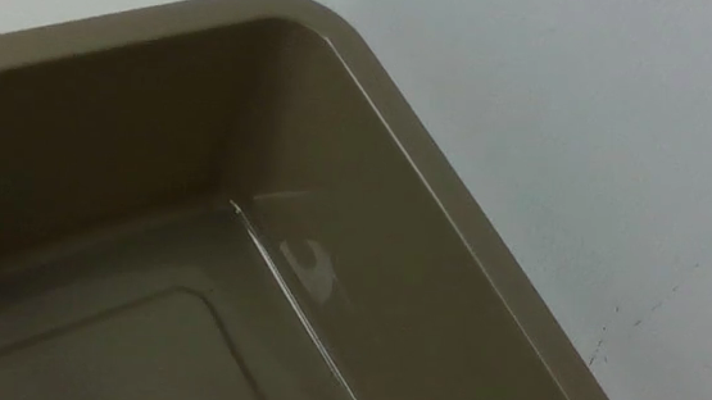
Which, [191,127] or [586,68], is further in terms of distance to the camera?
[191,127]

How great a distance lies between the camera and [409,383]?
42.4cm

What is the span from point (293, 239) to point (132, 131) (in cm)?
7.7

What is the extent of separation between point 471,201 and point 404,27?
0.220ft

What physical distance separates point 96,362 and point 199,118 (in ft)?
0.32

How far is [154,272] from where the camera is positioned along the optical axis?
45.4 cm

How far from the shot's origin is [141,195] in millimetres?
458

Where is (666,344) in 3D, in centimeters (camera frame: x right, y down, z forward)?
(9.4, 4.4, 34.9)

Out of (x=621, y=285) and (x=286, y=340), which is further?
(x=286, y=340)

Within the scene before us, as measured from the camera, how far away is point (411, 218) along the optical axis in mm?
402

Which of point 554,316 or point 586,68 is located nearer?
point 586,68

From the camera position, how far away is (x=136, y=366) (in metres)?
0.43

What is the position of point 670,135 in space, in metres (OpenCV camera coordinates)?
(0.088, -0.018, 0.321)

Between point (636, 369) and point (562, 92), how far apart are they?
0.299 ft

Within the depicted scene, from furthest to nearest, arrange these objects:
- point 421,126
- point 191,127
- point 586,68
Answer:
1. point 191,127
2. point 421,126
3. point 586,68

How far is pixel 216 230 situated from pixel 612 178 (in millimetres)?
186

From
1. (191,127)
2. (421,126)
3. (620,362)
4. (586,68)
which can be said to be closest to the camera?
(586,68)

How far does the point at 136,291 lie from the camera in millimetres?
448

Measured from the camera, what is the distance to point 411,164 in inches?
15.65

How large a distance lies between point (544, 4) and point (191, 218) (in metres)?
0.19

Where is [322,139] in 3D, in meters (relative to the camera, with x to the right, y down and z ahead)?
(-0.012, -0.023, 0.431)

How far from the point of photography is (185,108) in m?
0.44

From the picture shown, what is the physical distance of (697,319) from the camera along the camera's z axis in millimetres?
335
